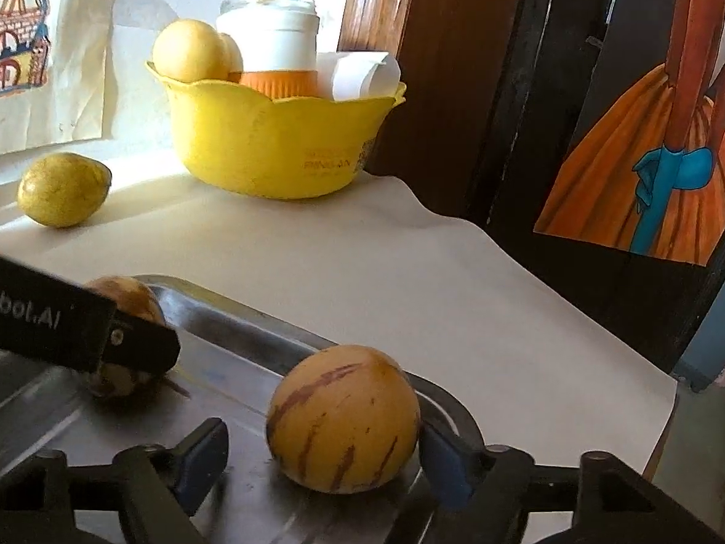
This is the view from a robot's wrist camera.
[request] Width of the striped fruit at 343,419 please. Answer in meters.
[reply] 0.049 meters
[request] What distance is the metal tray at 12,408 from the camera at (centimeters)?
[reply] 16.5 centimeters
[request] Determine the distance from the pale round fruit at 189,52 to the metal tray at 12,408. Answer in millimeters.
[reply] 251 millimeters
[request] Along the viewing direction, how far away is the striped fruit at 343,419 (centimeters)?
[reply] 13.3 centimeters
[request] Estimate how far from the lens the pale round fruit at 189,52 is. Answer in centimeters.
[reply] 27.2 centimeters
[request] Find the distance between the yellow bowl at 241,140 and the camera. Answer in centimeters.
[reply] 30.4 centimeters
